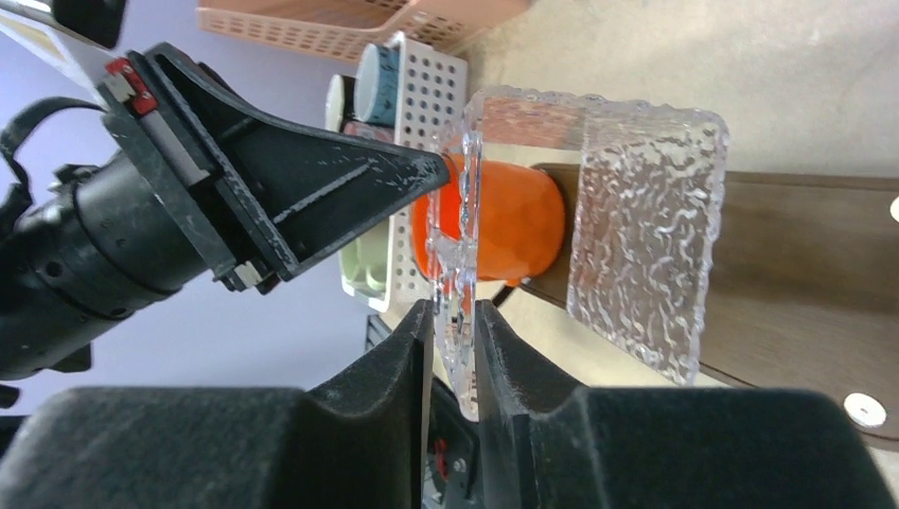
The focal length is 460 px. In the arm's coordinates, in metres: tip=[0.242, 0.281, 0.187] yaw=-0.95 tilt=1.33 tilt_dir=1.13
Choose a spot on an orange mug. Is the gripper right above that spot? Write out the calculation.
Orange mug: pixel (523, 204)
Going straight down, the gripper lands at: (740, 309)
Gap right in the image ≈ -0.111 m
Gap up in the image ≈ 0.071 m
Image right, in the arm's axes = (cos(yaw), sin(yaw)) = (cos(-0.95), sin(-0.95)) = (0.582, -0.813)
Image up, in the arm's axes = (-sin(yaw), cos(yaw)) = (0.813, 0.582)
Move = gap right × image right + gap up × image up = -0.111 × (0.582, -0.813) + 0.071 × (0.813, 0.582) = (-0.007, 0.132) m
Goal = tip + move = (0.242, 0.281) + (-0.007, 0.132) = (0.235, 0.413) m
Distance to move = √((-0.007)² + 0.132²) = 0.132 m
Lined up (within 0.02 m)? 0.132 ≥ 0.02, so no
